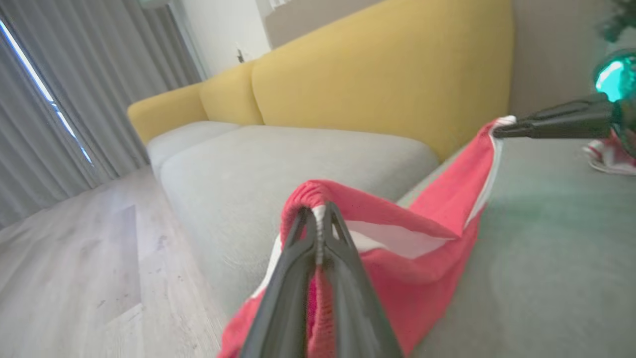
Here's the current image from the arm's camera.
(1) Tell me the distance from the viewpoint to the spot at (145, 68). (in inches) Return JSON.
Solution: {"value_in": 102.9}
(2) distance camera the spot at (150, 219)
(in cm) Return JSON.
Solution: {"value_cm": 144.6}
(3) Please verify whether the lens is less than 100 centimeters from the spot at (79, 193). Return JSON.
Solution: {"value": false}
